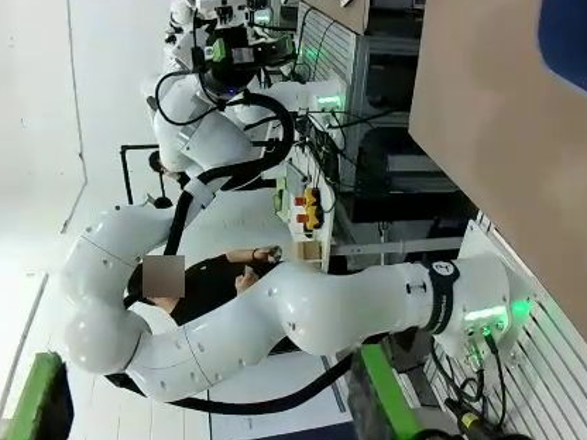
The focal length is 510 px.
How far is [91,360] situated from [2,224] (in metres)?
4.26

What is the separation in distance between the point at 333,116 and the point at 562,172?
1394 millimetres

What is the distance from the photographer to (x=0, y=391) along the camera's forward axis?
2845 mm

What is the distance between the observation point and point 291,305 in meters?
0.75

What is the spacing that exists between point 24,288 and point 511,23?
3.97 metres

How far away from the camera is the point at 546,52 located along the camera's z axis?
1.256ft

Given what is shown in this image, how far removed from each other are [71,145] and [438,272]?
14.835 feet

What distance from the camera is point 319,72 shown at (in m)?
2.14

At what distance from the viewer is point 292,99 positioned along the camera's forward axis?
72.33 inches

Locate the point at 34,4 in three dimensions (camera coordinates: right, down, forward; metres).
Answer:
(-2.295, -1.955, 3.911)

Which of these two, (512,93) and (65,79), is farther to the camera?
(65,79)

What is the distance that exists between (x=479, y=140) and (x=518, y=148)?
0.302 ft

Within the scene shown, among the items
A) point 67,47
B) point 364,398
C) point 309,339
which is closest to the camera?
point 364,398

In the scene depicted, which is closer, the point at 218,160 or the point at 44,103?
the point at 218,160

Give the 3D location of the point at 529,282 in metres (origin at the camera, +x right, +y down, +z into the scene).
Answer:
(0.383, 0.100, 0.764)

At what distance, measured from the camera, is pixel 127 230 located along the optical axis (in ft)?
2.61

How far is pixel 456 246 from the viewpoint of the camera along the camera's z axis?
7.135 ft

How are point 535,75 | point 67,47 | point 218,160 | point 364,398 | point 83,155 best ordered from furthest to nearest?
1. point 83,155
2. point 67,47
3. point 218,160
4. point 535,75
5. point 364,398

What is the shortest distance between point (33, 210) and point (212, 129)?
4311mm

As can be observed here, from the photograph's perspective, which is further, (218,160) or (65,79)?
(65,79)

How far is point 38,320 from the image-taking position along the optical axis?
3.39 metres

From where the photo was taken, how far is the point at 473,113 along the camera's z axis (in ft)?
2.21

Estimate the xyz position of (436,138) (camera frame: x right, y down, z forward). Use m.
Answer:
(0.229, -0.128, 0.789)
